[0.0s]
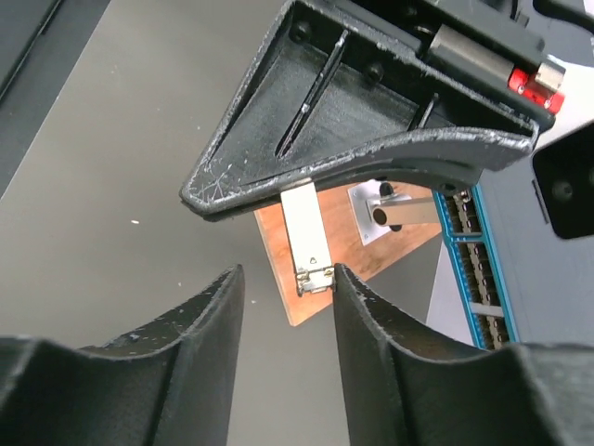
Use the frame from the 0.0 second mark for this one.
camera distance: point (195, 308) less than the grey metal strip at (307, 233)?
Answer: yes
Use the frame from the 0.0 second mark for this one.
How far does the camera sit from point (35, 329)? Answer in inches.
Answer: 14
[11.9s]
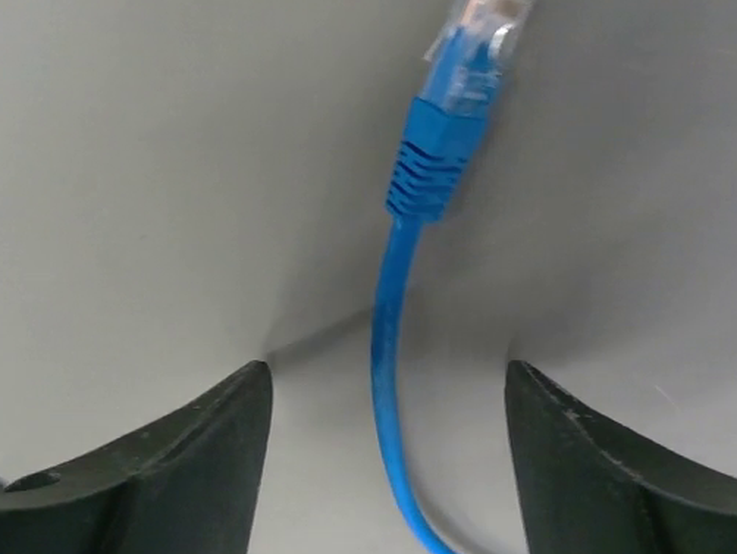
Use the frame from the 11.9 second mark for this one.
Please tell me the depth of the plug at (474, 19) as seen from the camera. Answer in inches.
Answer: 4
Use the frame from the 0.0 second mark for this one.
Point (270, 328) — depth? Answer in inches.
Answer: 20
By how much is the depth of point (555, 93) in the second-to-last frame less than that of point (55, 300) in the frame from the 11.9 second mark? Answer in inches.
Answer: 1
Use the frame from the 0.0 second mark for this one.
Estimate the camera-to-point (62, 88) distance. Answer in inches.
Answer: 15
